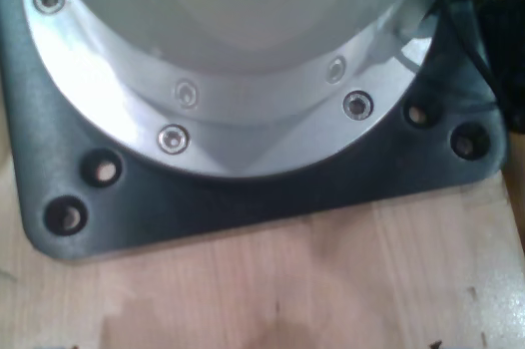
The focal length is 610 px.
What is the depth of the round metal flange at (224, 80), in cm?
17.3
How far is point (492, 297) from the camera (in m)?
0.19
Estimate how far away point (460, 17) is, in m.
0.19
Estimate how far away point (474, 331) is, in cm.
18.5
